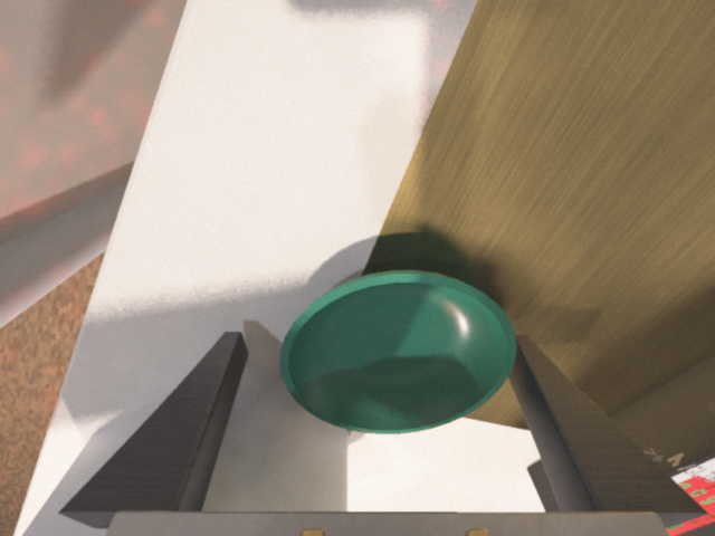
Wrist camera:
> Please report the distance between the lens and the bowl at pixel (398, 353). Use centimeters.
12.8
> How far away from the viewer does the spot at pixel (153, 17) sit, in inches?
16.2
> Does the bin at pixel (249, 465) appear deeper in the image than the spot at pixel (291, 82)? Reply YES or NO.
YES
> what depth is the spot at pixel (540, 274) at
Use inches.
4.4
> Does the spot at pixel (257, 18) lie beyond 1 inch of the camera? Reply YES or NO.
YES
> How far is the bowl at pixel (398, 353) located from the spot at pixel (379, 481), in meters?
0.121
